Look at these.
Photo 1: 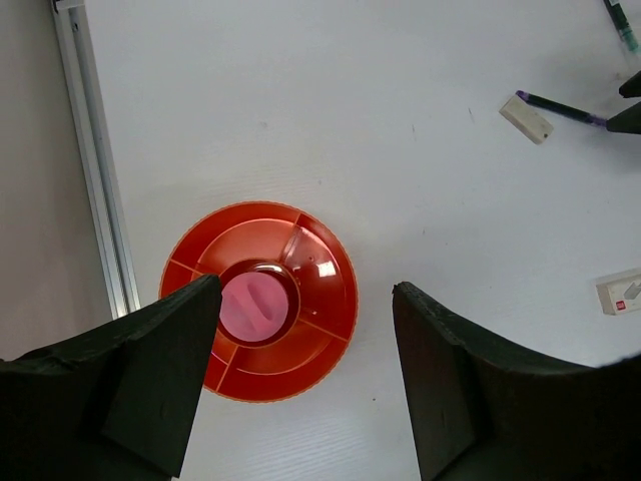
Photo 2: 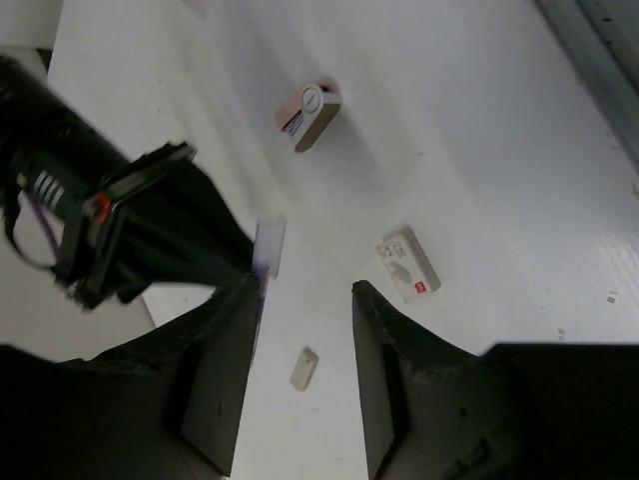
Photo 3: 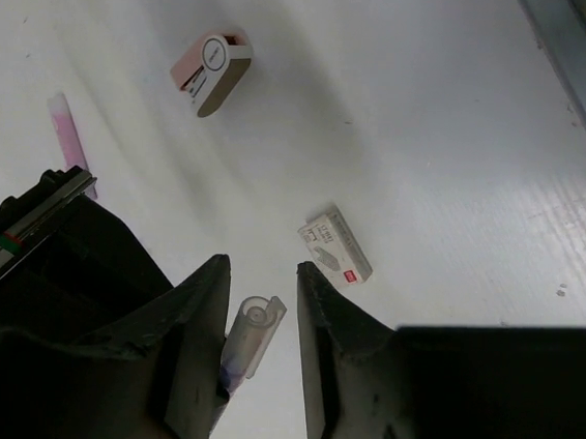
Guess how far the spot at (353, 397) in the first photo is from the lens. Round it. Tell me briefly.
Maybe 38cm.
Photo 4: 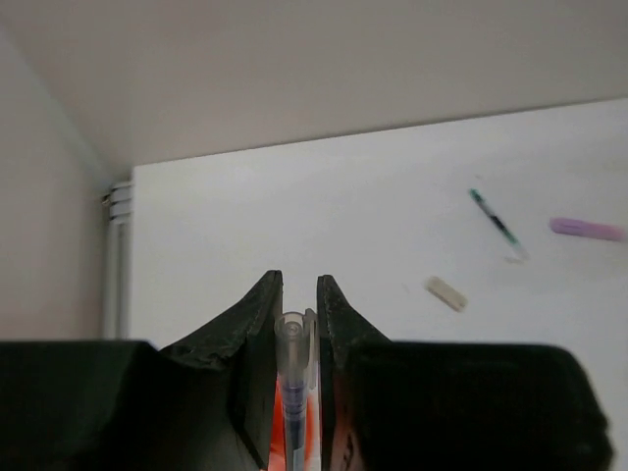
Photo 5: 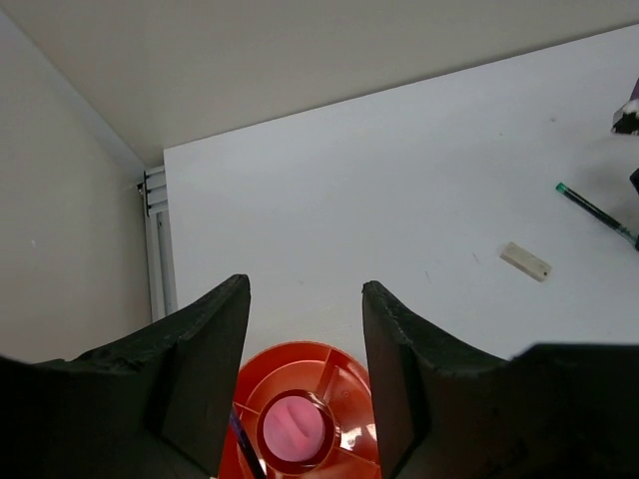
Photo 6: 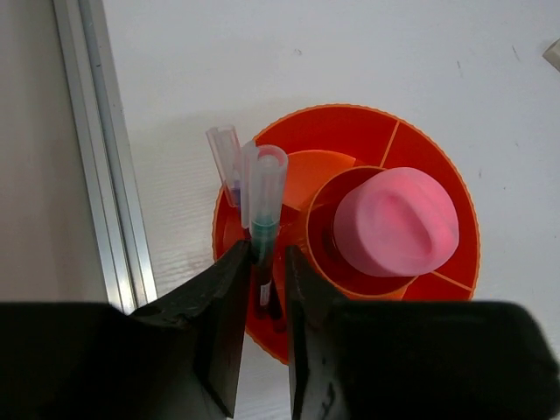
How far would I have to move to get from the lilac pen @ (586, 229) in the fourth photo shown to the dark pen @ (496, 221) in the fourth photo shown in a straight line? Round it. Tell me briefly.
14cm
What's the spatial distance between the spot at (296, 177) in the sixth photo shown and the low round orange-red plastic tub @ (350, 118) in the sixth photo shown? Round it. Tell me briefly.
Somewhere around 7cm.
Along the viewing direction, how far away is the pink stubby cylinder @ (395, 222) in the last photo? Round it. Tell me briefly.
Roughly 12cm from the viewpoint.
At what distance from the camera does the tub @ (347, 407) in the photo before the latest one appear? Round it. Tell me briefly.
Approximately 37cm.
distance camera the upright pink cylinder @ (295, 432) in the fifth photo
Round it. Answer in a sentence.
I'd estimate 26cm.
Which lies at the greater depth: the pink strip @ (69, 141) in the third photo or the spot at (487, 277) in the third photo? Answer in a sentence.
The pink strip @ (69, 141) in the third photo is deeper.
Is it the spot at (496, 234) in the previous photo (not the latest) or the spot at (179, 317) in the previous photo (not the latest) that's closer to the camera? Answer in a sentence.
That would be the spot at (179, 317) in the previous photo (not the latest).
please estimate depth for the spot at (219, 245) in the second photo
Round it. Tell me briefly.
Close to 22cm.
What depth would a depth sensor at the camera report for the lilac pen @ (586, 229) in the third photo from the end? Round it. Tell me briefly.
Roughly 60cm.
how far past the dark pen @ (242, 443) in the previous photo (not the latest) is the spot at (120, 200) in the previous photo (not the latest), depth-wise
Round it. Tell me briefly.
24cm more distance.
